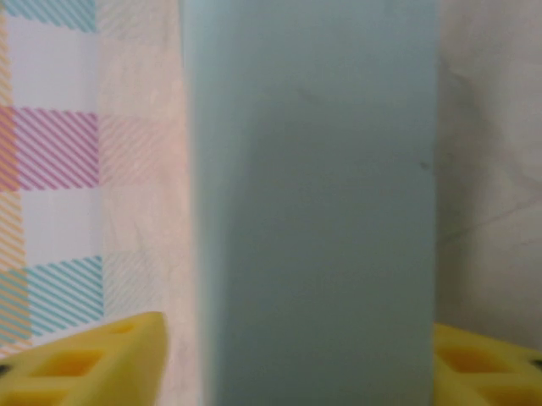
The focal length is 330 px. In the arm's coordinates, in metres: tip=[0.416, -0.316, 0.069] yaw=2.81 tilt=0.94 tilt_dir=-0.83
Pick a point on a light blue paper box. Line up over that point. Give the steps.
Light blue paper box: pixel (313, 194)
Going straight down, the gripper lands at: (368, 293)
Offset right in the image ≈ 0.030 m, after correcting for the viewing angle (in raw pixels, the point is left of the landing spot)
Offset up in the image ≈ 0.039 m
Image right, in the arm's axes = (cos(yaw), sin(yaw)) = (cos(2.81), sin(2.81)) = (-0.946, 0.326)
Image up, in the arm's axes = (-sin(yaw), cos(yaw)) = (-0.326, -0.946)
Move = offset right * image right + offset up * image up = 0.030 * (-0.946, 0.326) + 0.039 * (-0.326, -0.946) = (-0.041, -0.027) m
New position = tip + move = (0.416, -0.316) + (-0.041, -0.027) = (0.375, -0.343) m
Distance to move = sqrt((-0.041)^2 + (-0.027)^2) = 0.049 m
Lined up before the move (within 0.02 m)? 0.049 >= 0.02, so no
